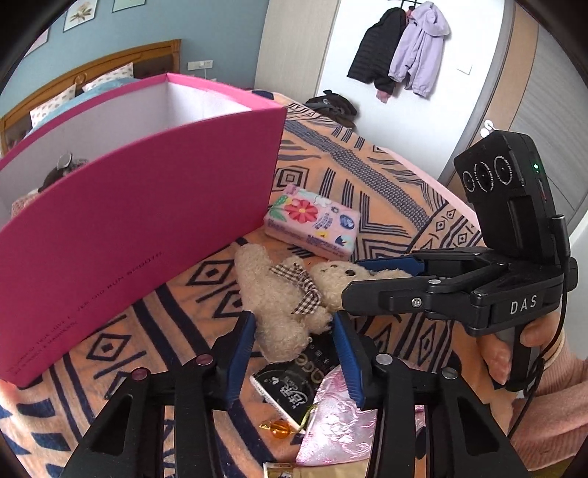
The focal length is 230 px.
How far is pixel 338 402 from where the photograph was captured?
8.5 cm

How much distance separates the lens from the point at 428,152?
1.11 m

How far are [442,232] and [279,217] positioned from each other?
220 millimetres

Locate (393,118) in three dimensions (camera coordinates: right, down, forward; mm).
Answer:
(634, -907, 1159)

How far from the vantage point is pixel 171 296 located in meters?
0.14

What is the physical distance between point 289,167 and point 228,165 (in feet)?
0.52

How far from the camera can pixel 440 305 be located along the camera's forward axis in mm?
87

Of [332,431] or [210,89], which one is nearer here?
[332,431]

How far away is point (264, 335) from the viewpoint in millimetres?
108

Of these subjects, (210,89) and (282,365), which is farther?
(210,89)

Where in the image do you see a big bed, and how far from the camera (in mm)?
[385,184], 291 mm

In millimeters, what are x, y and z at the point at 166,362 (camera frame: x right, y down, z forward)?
(-80, 64, 114)

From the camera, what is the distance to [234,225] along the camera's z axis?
16.4cm

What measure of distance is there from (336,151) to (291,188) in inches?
6.92

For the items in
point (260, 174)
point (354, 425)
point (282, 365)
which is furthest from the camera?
point (260, 174)

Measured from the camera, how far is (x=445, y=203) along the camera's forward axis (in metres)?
0.30

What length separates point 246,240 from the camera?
0.18 metres

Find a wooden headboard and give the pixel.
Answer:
(121, 60)

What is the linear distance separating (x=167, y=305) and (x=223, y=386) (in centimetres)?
9.6
